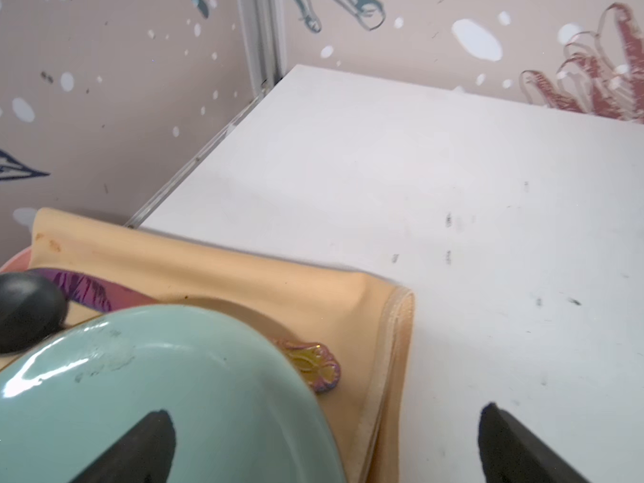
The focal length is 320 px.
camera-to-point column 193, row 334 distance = 6.8 in
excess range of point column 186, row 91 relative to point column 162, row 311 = 7.8 in
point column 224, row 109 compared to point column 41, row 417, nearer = point column 41, row 417
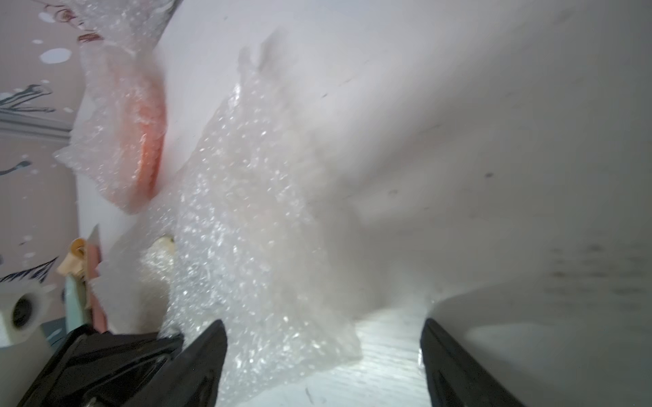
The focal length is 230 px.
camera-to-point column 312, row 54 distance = 4.8 in
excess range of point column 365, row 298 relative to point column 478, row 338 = 1.0 in
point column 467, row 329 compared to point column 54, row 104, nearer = point column 467, row 329
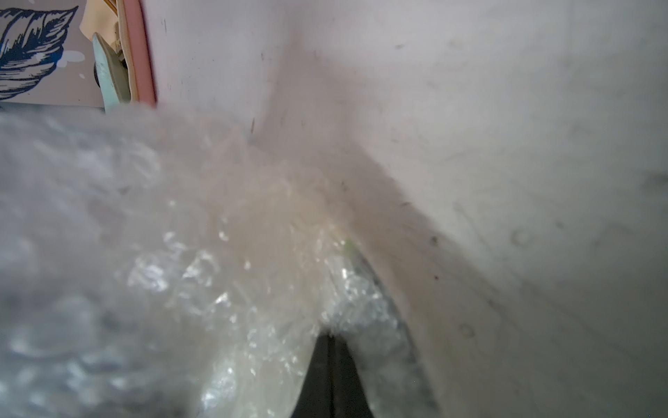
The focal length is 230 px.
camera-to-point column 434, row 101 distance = 2.4 in
